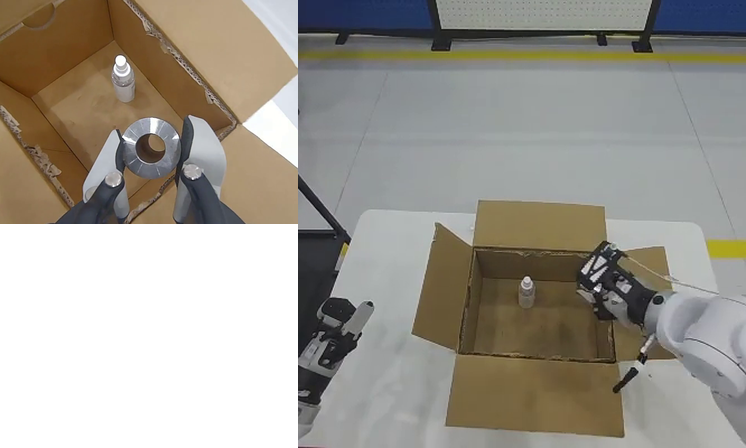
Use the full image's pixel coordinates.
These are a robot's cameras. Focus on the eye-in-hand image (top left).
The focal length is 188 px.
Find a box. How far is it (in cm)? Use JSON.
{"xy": [187, 15], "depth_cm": 26.8}
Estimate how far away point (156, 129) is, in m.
0.112
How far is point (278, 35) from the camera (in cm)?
124.0
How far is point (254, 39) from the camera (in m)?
0.269
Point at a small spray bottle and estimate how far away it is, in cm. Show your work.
Pixel: (122, 81)
Edge pixels: (111, 80), (135, 77)
Apparent size = √((135 − 111)² + (80 − 77)²) = 24 px
Real size ≈ 3.9 cm
Depth = focal length × real size / apparent size = 188 × 3.9 / 24 = 30.5 cm
